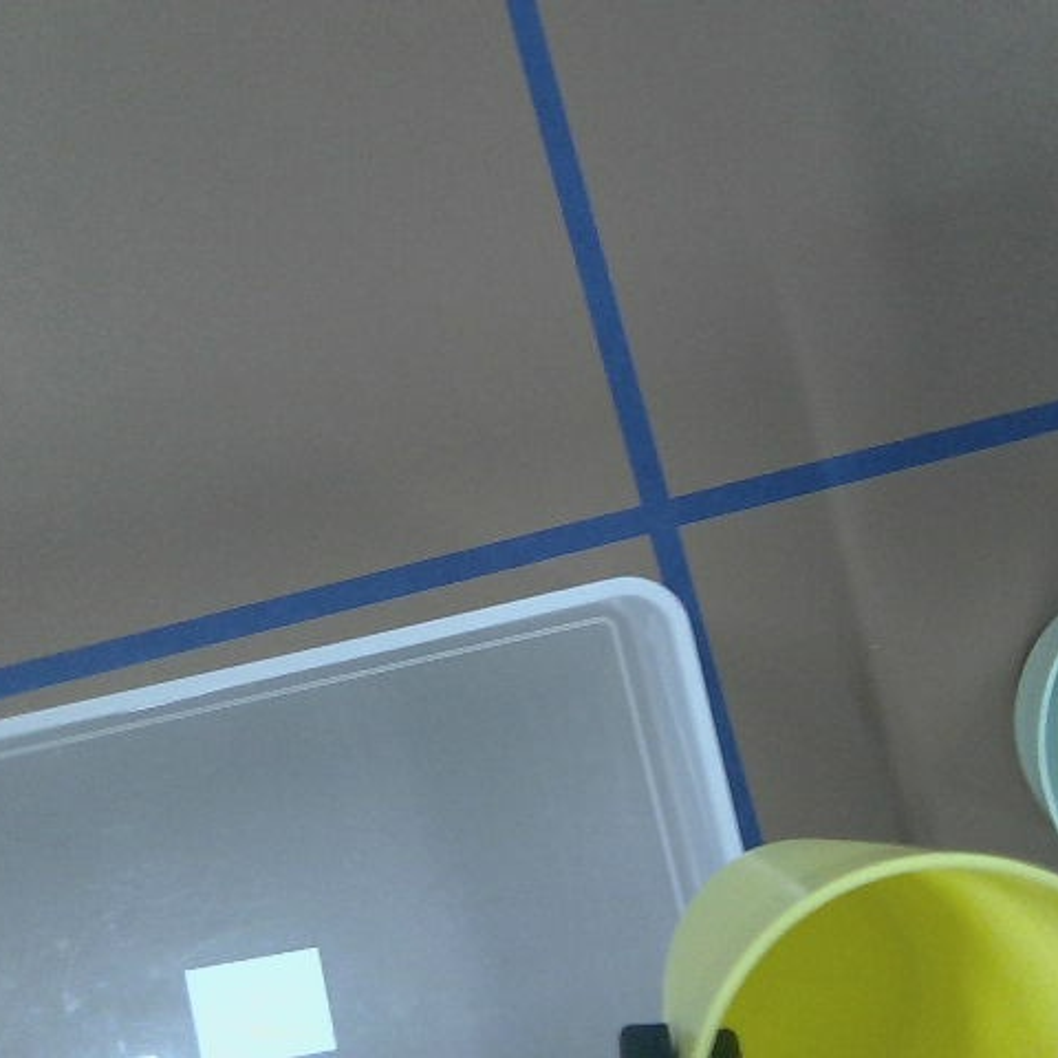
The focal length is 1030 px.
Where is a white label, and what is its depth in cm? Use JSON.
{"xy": [256, 1003], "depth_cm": 32.2}
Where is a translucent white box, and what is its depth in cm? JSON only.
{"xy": [342, 838], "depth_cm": 32.3}
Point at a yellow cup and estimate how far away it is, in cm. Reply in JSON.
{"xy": [935, 970], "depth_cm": 21.5}
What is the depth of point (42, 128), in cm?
32.2
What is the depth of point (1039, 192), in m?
0.33
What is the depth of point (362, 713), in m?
0.32
